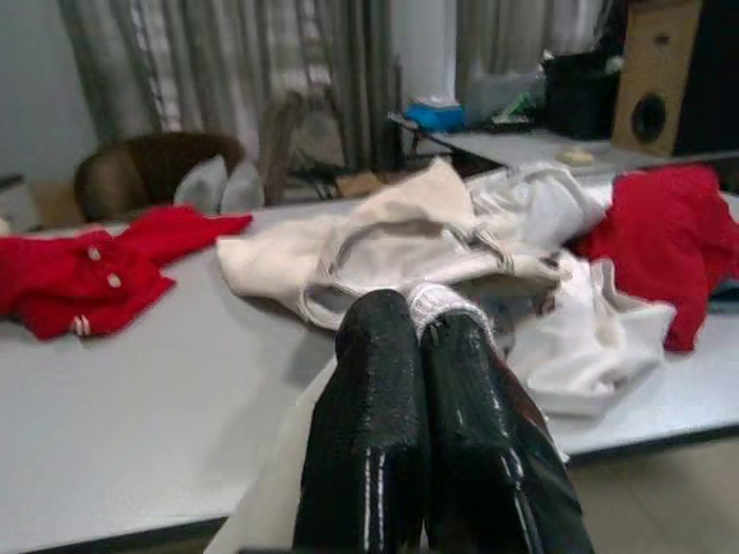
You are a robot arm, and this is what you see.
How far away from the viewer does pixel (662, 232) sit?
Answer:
It's 46.7 centimeters away.
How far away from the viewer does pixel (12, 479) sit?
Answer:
It's 32.3 centimeters away.
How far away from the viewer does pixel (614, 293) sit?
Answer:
It's 45.4 centimeters away.
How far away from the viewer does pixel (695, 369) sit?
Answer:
It's 38.0 centimeters away.
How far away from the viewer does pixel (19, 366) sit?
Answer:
It's 45.5 centimeters away.
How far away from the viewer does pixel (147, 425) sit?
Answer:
It's 36.5 centimeters away.
